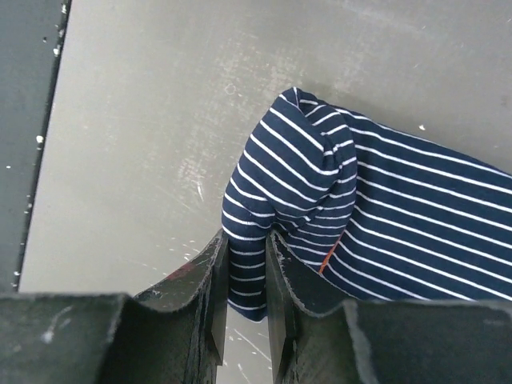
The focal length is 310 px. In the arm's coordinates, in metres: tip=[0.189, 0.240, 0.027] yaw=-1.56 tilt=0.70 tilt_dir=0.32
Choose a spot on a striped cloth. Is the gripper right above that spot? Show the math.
Striped cloth: pixel (418, 211)
Going straight down, the gripper lands at: (248, 237)
Gap right in the image ≈ 0.074 m
Gap up in the image ≈ 0.016 m
Image right, in the arm's axes = (cos(yaw), sin(yaw)) = (cos(-1.56), sin(-1.56)) = (0.011, -1.000)
Image up, in the arm's axes = (-sin(yaw), cos(yaw)) = (1.000, 0.011)
Move = gap right × image right + gap up × image up = 0.074 × (0.011, -1.000) + 0.016 × (1.000, 0.011) = (0.017, -0.074) m
Target = tip + move = (0.189, 0.240) + (0.017, -0.074) = (0.206, 0.166) m
Length of the move = √(0.017² + (-0.074)²) = 0.076 m
Lined up (within 0.02 m)? 0.076 ≥ 0.02, so no
